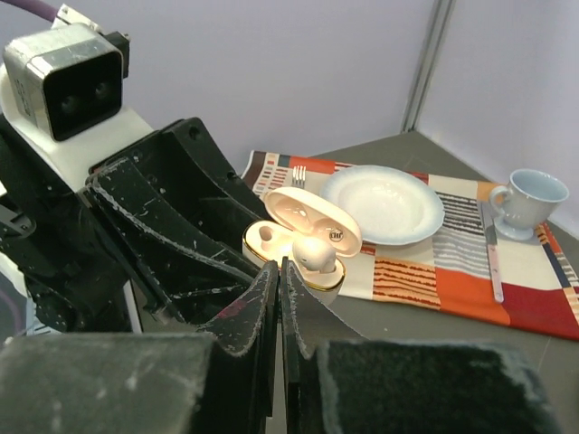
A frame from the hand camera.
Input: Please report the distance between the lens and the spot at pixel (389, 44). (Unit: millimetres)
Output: 747 mm, roughly.
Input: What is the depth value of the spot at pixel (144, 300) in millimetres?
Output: About 484 mm from the camera.
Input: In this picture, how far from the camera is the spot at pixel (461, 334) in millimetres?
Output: It's about 464 mm away.
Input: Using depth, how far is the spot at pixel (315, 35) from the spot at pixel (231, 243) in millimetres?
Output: I'd say 574 mm.
